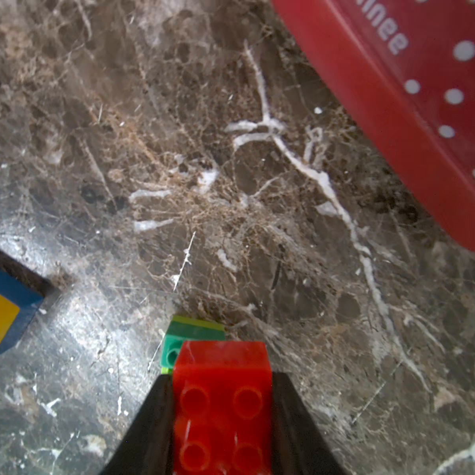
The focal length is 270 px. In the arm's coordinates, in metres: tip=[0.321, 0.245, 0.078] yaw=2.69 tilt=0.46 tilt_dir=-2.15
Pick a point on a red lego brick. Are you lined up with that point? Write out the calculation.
Red lego brick: pixel (222, 403)
Going straight down, the gripper lands at: (224, 388)
Gap right in the image ~ -0.001 m
Gap up in the image ~ 0.003 m
Image right, in the arm's axes = (cos(yaw), sin(yaw)) = (cos(2.69), sin(2.69)) = (-0.900, 0.436)
Image up, in the arm's axes = (-sin(yaw), cos(yaw)) = (-0.436, -0.900)
Move = gap right * image right + gap up * image up = -0.001 * (-0.900, 0.436) + 0.003 * (-0.436, -0.900) = (0.000, -0.003) m
Target = tip + move = (0.321, 0.245) + (0.000, -0.003) = (0.321, 0.242) m
Length of the move = sqrt(0.000**2 + (-0.003)**2) = 0.003 m
Lined up (within 0.02 m)? 0.003 < 0.02, so yes
